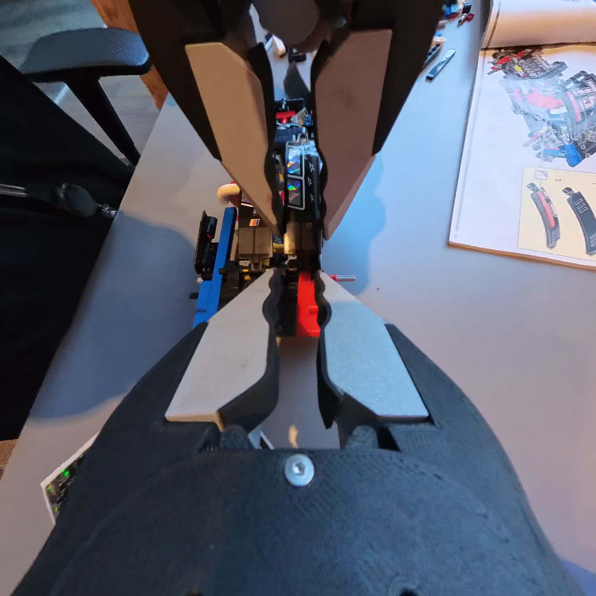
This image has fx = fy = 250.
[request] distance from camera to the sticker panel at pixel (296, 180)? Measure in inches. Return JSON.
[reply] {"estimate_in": 6.4}
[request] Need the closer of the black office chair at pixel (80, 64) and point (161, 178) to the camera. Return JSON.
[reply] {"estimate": "point (161, 178)"}
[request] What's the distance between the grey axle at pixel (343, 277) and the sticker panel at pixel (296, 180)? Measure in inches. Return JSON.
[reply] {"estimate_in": 3.2}
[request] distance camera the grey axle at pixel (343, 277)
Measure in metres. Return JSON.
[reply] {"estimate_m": 0.200}
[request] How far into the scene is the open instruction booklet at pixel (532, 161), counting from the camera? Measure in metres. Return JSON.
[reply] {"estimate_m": 0.222}
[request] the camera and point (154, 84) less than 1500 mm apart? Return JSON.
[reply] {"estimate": true}
